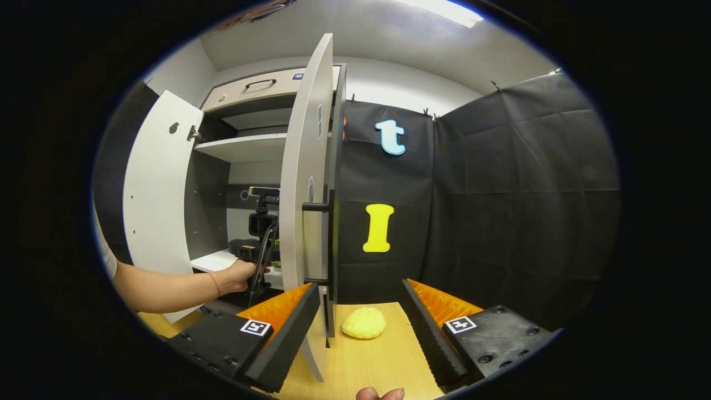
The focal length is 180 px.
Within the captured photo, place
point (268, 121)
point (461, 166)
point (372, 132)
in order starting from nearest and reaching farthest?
point (268, 121)
point (461, 166)
point (372, 132)

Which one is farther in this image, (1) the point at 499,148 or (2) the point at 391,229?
(2) the point at 391,229

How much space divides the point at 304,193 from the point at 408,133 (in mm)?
1146

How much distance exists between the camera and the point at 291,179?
5.99 inches

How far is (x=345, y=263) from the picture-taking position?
99.7 cm

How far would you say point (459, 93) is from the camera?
62.13 inches

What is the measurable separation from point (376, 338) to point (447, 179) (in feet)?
3.32

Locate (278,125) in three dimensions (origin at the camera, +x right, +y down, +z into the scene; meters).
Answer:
(-0.337, -0.382, 0.643)

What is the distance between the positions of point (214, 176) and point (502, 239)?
48.07 inches

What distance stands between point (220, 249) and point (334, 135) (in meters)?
0.68

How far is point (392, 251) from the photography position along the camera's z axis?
1035mm

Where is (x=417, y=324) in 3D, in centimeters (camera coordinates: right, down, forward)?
(3.9, 8.7, 8.5)

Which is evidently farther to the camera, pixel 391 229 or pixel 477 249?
pixel 391 229

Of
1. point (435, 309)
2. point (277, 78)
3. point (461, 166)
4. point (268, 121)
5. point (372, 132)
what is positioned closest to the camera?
point (435, 309)

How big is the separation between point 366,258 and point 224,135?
3.393 ft

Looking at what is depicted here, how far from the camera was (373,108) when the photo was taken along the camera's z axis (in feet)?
3.59

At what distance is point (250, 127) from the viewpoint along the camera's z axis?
2.016 ft

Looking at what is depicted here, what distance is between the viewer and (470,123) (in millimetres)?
802

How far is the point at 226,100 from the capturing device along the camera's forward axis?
0.38 meters

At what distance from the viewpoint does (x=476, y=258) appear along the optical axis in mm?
685

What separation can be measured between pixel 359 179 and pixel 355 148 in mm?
227

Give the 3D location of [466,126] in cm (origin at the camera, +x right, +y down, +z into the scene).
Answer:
(66.6, -53.6, 83.4)

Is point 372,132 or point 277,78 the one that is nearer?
point 277,78
